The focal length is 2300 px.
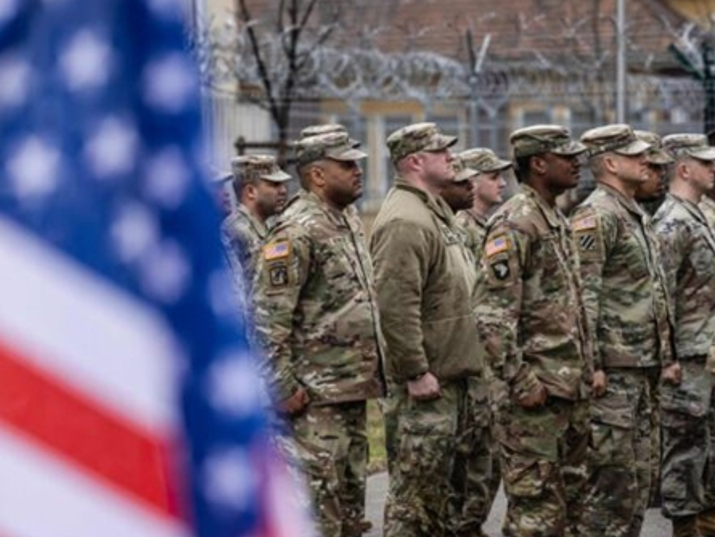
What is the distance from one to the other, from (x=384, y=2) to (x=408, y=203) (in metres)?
33.2

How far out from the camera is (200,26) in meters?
18.2

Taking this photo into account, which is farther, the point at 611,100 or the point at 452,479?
the point at 611,100

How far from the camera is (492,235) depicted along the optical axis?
8.29 m

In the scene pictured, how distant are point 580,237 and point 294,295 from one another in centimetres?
165

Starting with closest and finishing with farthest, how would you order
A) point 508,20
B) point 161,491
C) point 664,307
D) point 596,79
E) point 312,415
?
1. point 161,491
2. point 312,415
3. point 664,307
4. point 596,79
5. point 508,20

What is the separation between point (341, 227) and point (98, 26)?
633 cm

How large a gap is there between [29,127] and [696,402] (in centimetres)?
907

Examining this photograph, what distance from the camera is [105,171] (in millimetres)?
1901

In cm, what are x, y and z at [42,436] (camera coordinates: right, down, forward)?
(-26, 14, 189)

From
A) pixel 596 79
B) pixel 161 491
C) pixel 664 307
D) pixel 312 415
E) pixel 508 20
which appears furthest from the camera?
pixel 508 20

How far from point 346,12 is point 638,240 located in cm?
3000

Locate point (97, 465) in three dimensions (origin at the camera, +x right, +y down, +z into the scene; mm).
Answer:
(-212, 160, 1882)

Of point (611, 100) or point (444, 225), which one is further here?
point (611, 100)

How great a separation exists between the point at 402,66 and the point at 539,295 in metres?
16.0

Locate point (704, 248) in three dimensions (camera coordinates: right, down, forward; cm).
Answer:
(164, -10, 1082)

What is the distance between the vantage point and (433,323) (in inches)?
355

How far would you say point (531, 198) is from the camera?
27.6 feet

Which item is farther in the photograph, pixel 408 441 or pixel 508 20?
pixel 508 20

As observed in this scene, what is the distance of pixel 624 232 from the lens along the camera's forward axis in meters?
9.34

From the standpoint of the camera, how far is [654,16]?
41.1m

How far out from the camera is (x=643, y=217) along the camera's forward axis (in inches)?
371

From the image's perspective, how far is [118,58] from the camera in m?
1.90
